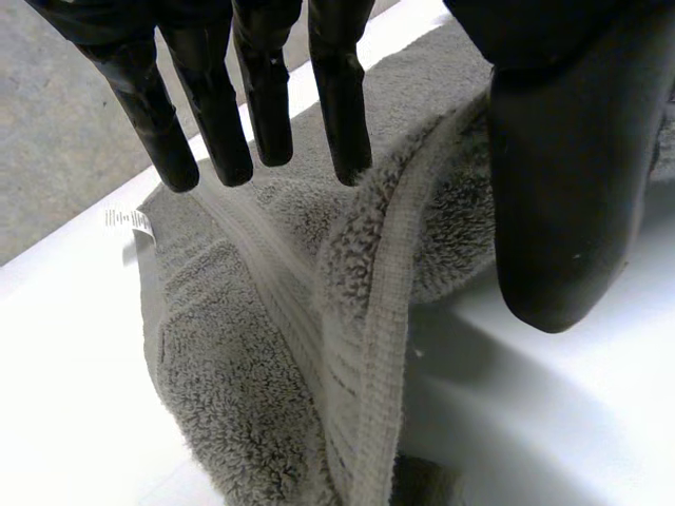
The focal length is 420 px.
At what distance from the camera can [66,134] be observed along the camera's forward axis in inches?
21.46

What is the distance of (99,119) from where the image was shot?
0.558m

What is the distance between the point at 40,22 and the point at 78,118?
0.112m

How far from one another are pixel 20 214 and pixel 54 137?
11.3 cm

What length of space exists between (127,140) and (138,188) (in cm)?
8.2

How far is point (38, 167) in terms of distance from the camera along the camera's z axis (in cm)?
54.1

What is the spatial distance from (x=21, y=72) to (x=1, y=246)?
0.226 meters

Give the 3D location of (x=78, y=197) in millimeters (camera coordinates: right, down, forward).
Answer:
(-364, -83, 575)

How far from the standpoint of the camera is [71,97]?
1.754ft

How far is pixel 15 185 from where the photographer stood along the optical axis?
1.755 ft

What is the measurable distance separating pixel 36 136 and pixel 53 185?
0.210 ft

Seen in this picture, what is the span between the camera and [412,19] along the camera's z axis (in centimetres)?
61.9

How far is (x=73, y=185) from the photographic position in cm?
56.7

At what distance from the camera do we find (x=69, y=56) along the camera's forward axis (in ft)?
1.704

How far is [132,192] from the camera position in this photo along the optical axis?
558 millimetres

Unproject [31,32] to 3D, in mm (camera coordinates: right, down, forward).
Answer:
(-370, -270, 494)

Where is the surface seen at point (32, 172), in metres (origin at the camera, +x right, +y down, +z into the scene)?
(-0.403, -0.111, 0.540)

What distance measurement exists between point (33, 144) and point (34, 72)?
0.089m
